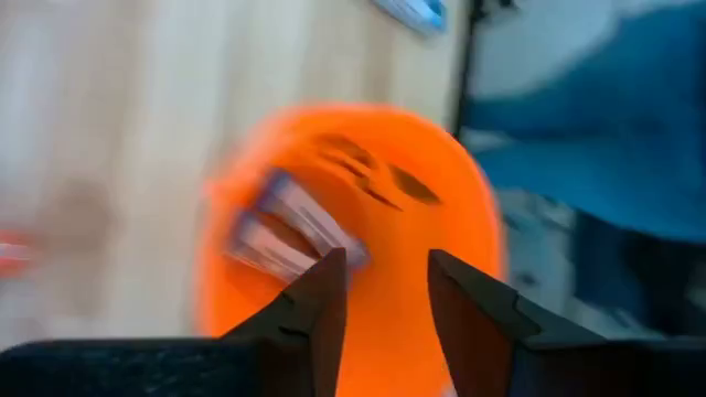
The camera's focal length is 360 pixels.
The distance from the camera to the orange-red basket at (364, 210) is 257 mm.
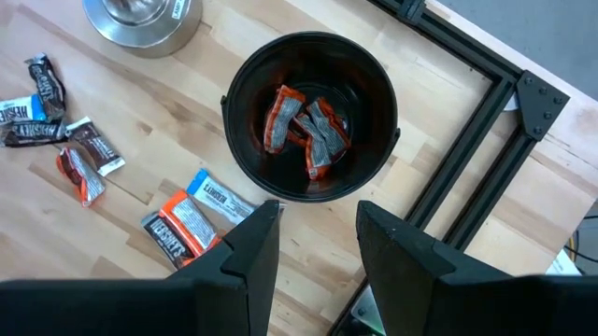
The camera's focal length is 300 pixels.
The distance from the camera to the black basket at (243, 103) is 297 mm.
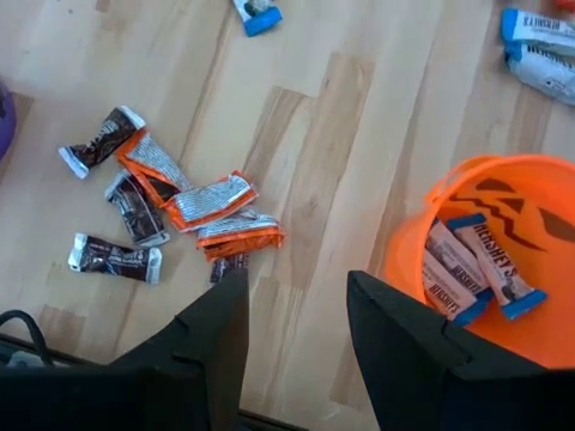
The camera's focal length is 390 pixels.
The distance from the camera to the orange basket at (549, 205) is 289 mm.
